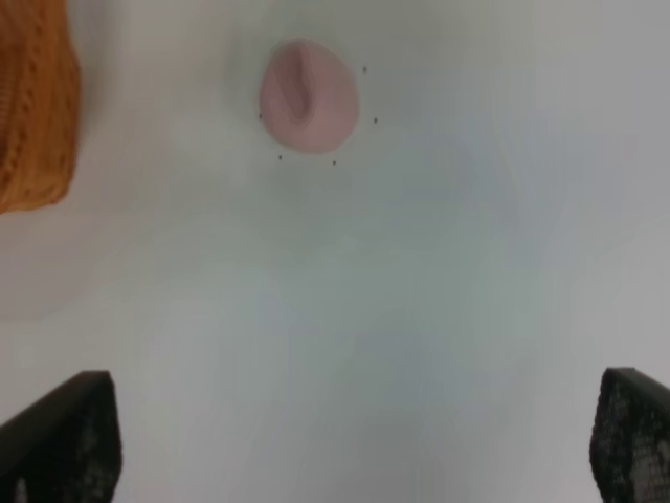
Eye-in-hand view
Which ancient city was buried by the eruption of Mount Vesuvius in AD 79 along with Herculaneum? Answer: Pompeii
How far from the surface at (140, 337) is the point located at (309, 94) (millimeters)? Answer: 176 mm
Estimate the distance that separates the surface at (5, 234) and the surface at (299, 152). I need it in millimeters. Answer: 193 mm
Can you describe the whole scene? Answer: The view looks down on a smooth, pale, bluish-white surface that is mostly empty. A rounded pink object lies near the top with a few small dark specks around it, and part of a brown woven basket shows at the upper left. Two dark, textured gripper fingers reach in at the bottom left and bottom right corners.
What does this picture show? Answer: A rounded pink object with a crease in it sits on a pale surface, with part of a brown woven basket at the upper left and dark gripper fingers at the lower corners.
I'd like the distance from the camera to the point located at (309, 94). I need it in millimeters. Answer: 368 mm
